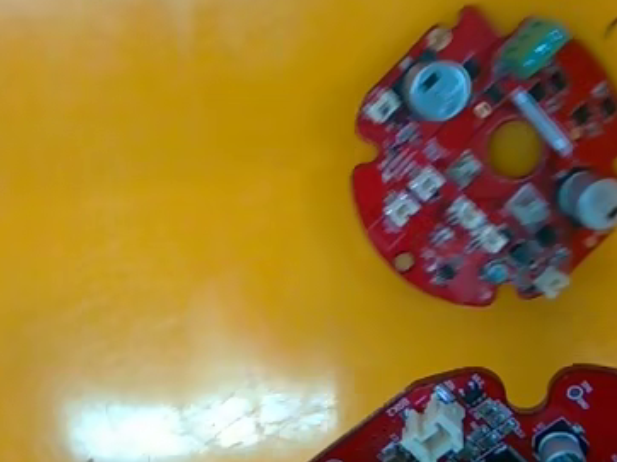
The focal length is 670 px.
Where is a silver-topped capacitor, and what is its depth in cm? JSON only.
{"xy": [587, 198], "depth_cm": 20.2}
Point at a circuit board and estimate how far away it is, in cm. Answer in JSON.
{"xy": [433, 198], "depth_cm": 20.8}
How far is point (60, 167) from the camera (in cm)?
21.3
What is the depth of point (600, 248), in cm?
23.4
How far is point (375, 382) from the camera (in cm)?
25.1
